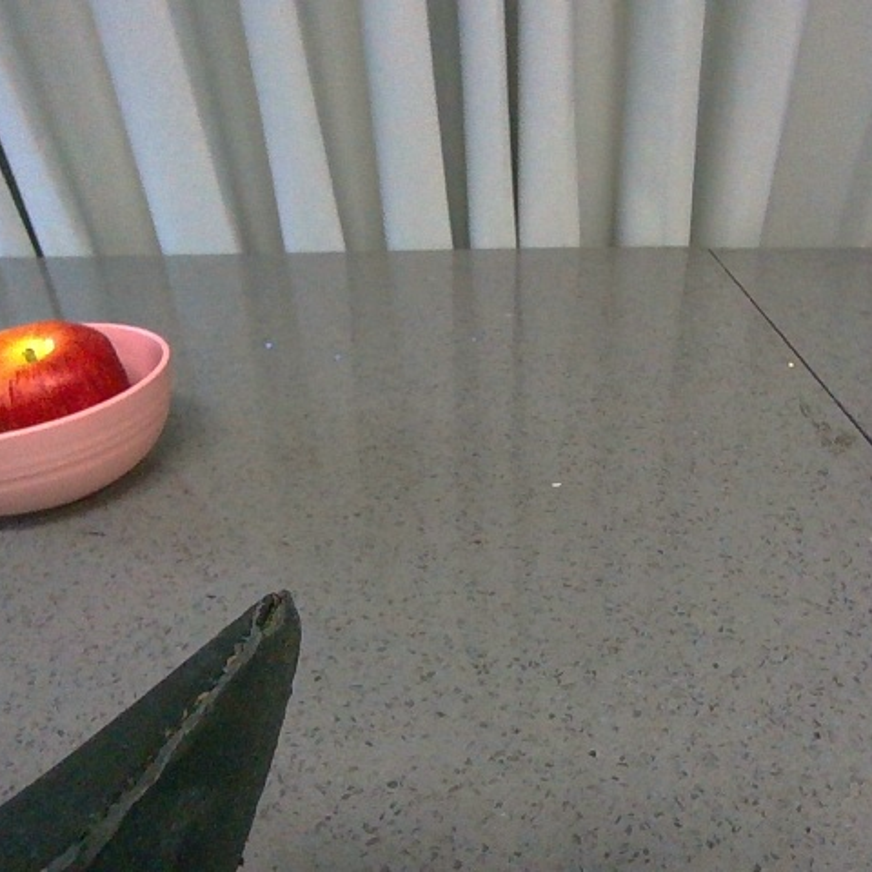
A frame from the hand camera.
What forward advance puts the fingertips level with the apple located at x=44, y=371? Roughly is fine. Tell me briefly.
Looks like 21 cm.

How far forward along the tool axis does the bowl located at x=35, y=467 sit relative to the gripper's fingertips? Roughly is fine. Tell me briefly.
16 cm.

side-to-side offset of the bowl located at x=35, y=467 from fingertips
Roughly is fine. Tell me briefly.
20 cm to the left, more or less.

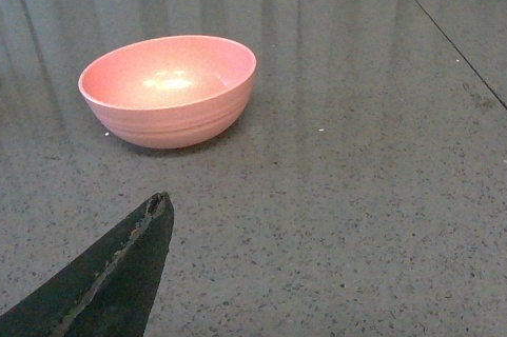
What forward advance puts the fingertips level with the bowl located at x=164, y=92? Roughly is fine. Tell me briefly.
Looks like 27 cm.

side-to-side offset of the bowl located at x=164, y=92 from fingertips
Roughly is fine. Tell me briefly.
13 cm to the left, more or less.

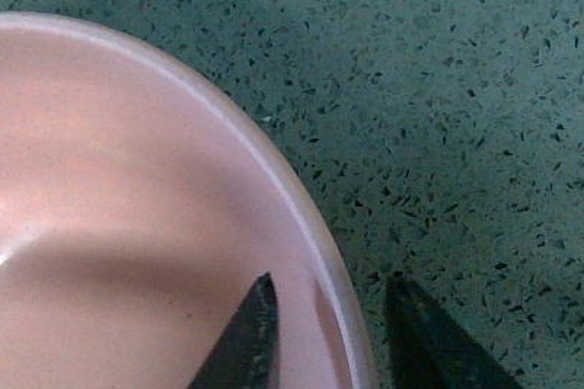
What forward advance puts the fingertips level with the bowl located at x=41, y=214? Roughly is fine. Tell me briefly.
Looks like 4 cm.

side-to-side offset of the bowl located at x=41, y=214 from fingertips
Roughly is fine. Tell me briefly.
6 cm to the left, more or less.

